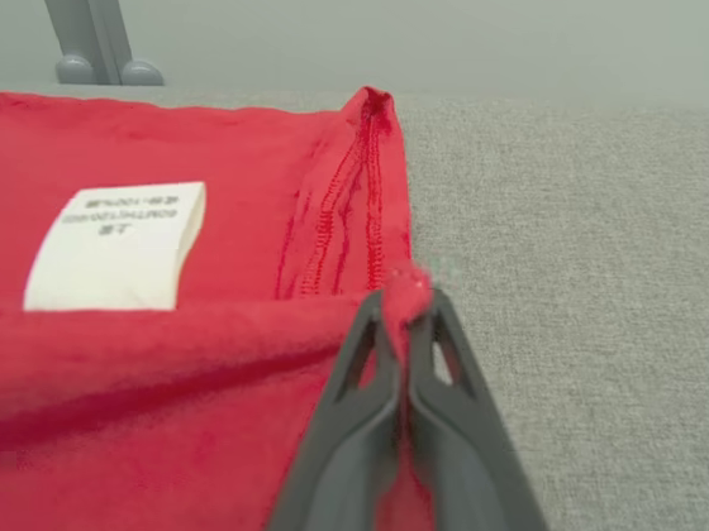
Q1. In this picture, how far from the camera is the point at (85,58)?
[A] 65.4 centimeters
[B] 41.6 centimeters
[C] 102.7 centimeters
[D] 26.5 centimeters
A1. A

Q2. What's the distance between the point at (589,301) and the point at (571,344)?
A2. 2.4 centimeters

Q3. How much depth separates the point at (699,431) from the point at (561,80)?
[A] 21.4 centimeters
[B] 99.3 centimeters
[C] 213.9 centimeters
[D] 46.1 centimeters
A3. D

Q4. How much distance separates the camera from the point at (589,301)?
[A] 10.8 centimeters
[B] 32.0 centimeters
[C] 22.3 centimeters
[D] 15.5 centimeters
A4. C

Q5. Going by depth from the camera, is the point at (637,218) the nearer one relative to the point at (234,28)?
[A] Yes
[B] No
A5. A

Q6. How far into the scene is the point at (571,344), counting from the camera?
[A] 20.8 centimeters
[B] 11.6 centimeters
[C] 66.8 centimeters
[D] 37.2 centimeters
A6. A

Q7. How far is the point at (561,80) from the point at (699,431)?
[A] 53.4 centimeters
[B] 36.7 centimeters
A7. A

